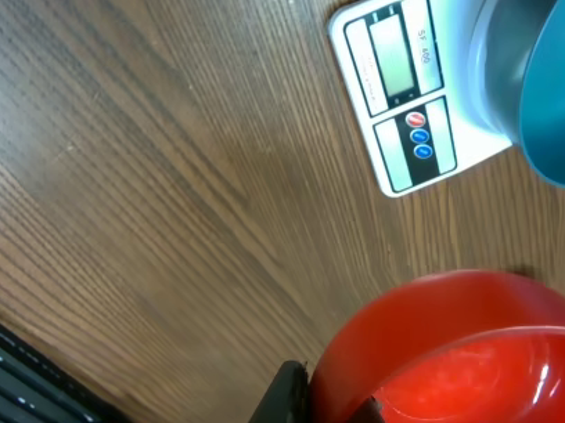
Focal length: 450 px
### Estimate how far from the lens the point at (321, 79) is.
12.0 in

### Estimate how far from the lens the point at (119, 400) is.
16.8 in

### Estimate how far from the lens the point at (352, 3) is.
11.1 in

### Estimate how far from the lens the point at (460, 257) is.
17.4 in

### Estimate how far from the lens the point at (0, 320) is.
13.6 in

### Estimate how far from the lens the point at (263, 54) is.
11.3 in

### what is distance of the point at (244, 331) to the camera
16.5 in

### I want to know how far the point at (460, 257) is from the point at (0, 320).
15.8 in

